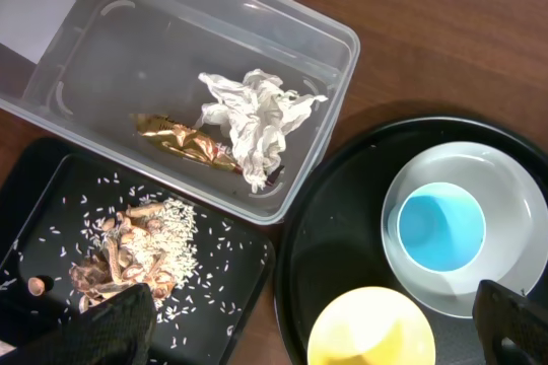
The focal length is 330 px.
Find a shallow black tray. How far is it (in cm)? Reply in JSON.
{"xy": [331, 257], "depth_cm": 36.1}
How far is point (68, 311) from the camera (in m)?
0.339
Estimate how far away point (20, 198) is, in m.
0.338
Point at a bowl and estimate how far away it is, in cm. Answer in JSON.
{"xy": [471, 165], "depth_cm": 37.7}
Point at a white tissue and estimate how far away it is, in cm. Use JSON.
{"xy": [259, 112], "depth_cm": 33.9}
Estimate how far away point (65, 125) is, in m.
0.347
